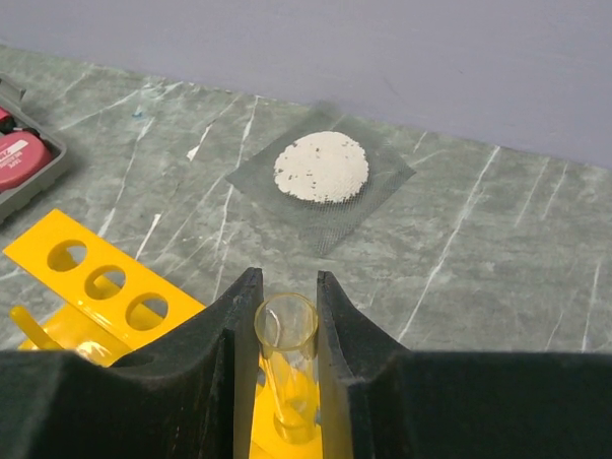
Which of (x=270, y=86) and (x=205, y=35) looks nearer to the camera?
(x=205, y=35)

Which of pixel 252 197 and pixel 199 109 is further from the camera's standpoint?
pixel 199 109

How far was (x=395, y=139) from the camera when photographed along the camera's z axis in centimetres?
42.1

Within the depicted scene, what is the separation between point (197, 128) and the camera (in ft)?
1.407

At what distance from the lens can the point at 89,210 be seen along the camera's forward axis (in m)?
0.379

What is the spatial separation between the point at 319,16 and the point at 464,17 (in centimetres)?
11.6

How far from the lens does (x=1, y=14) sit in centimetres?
46.6

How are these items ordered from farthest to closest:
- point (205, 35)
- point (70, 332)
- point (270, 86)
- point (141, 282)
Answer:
point (270, 86), point (205, 35), point (70, 332), point (141, 282)

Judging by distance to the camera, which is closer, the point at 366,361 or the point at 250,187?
the point at 366,361

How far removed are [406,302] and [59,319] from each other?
9.89 inches

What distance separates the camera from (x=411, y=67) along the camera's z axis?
1.247 ft

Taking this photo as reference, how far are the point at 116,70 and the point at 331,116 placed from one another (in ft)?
0.797

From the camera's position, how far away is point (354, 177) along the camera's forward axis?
0.380 meters

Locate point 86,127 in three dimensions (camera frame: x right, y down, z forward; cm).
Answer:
(-21.6, -10.1, 43.0)

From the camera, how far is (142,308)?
9.59 inches

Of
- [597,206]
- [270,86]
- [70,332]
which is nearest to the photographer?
[70,332]

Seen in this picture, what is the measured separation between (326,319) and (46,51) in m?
0.536

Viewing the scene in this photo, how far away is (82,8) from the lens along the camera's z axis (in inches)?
16.86

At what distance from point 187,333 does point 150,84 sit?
434 mm

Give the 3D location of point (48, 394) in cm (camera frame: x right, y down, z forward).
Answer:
(-2.0, 1.3, 3.4)

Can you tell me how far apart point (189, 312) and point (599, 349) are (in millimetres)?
288

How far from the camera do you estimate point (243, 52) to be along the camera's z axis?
1.371 feet

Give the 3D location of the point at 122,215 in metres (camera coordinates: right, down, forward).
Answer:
(-0.157, -0.012, 0.376)
